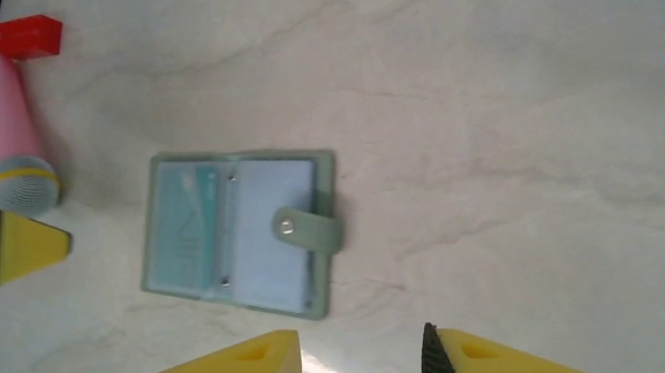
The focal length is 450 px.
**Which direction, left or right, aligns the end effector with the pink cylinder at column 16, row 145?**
The answer is left.

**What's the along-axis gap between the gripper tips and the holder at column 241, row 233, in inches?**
Close to 7.3 in.

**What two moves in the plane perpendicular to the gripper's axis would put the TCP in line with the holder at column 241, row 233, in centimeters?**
The sideways and vertical offset from the gripper's axis to the holder at column 241, row 233 is 7.9 cm to the left and 9.1 cm down.

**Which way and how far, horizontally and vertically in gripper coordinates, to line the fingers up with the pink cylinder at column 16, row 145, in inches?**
It's 11.7 in to the left and 2.8 in down in the gripper's frame.

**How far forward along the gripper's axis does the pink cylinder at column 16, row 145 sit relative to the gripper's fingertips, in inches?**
11.5 in ahead.

